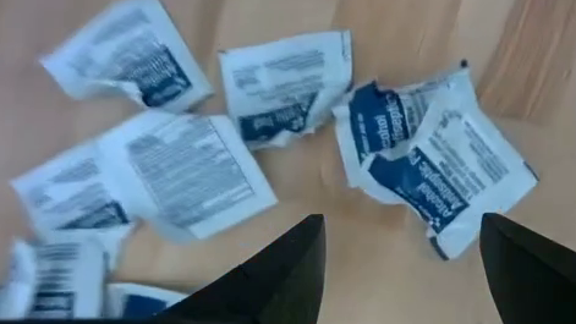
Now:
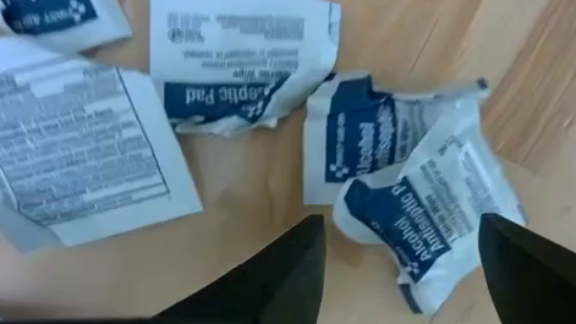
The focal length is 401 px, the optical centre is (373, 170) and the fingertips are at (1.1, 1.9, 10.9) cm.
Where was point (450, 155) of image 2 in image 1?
[452, 127]
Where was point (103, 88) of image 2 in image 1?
[201, 130]
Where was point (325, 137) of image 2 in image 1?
[352, 133]
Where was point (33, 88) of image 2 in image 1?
[163, 139]
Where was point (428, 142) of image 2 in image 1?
[429, 120]
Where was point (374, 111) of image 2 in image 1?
[384, 106]
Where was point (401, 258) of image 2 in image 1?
[424, 215]
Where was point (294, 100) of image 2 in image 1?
[326, 111]
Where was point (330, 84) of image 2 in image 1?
[349, 94]
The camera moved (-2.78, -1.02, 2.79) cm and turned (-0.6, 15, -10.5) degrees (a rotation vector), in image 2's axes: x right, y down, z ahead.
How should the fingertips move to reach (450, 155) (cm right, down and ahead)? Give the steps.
Same point in image 1: (452, 127)
Lens distortion: small
Corrected for the turn = (452, 127) rotated by (0.6, -15, 10.5) degrees = (353, 129)
Shift in x = 353 − 450 = -97 px
Pixels from centre = 353 − 373 = -20 px
Depth = (focal length × move right − pixels from centre × move ahead) ÷ shift = (401 × (-2.78) − (-20) × 2.79) ÷ (-97) = (-1114.78 − (-55.8)) ÷ (-97) = -1058.98 ÷ (-97) = 10.9 cm
Right of the camera = (x − centre x) × depth ÷ focal length = (450 − 373) × 10.9 ÷ 401 = 2.1 cm
Down from the camera = (y − centre y) × depth ÷ focal length = (155 − 170) × 10.9 ÷ 401 = -0.4 cm
From the fingertips = (right, down, depth) − fingertips = (2.1, -0.4, 10.9) − (1.1, 1.9, 10.9) = (1.0, -2.3, 0.0) cm
Is that point where the fingertips would close? no
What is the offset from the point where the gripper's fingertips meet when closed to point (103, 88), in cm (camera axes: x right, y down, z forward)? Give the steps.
Same point in image 1: (201, 130)
Lens distortion: small, but the parallax is too slight for a reliable depth
Estimated depth ≈ 9.4 cm
Right of the camera = (x − centre x) × depth ÷ focal length = (103 − 373) × 9.4 ÷ 401 = -6.3 cm
Down from the camera = (y − centre y) × depth ÷ focal length = (88 − 170) × 9.4 ÷ 401 = -1.9 cm
From the fingertips = (right, down, depth) − fingertips = (-6.3, -1.9, 9.4) − (1.1, 1.9, 10.9) = (-7.4, -3.8, -1.5) cm
Is that point where the fingertips would close? no
